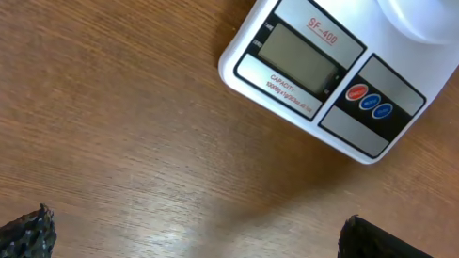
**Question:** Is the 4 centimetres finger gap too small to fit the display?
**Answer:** nope

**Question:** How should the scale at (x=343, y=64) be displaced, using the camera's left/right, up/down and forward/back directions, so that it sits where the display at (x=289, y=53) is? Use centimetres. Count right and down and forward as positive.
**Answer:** -3.7, -0.4, -1.2

